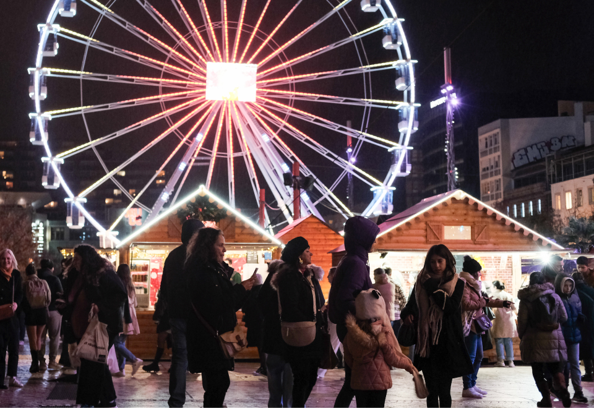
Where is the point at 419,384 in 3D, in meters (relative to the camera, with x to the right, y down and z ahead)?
(0.95, 1.40, 5.69)

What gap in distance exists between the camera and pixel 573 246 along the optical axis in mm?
25953

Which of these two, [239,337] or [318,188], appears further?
[318,188]

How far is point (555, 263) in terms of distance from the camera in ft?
31.5

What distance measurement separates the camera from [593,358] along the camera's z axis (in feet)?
35.9

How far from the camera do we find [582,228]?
3098 cm

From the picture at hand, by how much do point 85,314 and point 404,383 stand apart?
5742 mm

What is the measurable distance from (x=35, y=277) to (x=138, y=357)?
3.52 metres

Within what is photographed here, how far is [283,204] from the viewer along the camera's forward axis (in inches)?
906

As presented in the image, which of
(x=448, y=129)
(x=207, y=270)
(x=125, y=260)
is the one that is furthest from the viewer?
(x=448, y=129)

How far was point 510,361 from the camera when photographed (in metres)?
14.4

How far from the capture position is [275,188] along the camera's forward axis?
22906 millimetres

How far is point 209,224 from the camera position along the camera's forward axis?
58.3 ft

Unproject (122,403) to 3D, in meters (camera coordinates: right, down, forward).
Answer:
(-2.11, 2.41, 8.81)

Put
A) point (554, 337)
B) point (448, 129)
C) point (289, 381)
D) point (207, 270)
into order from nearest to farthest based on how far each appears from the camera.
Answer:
point (207, 270)
point (289, 381)
point (554, 337)
point (448, 129)

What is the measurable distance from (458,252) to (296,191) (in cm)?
660

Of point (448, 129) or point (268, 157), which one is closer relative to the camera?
point (268, 157)

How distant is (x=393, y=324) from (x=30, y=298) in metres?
6.75

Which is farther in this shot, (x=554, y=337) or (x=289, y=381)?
(x=554, y=337)

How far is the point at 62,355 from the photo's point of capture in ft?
38.4

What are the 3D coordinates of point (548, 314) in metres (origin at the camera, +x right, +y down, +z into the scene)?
(2.92, 1.29, 8.48)

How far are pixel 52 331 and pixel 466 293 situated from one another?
8.32m

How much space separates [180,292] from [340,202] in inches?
583
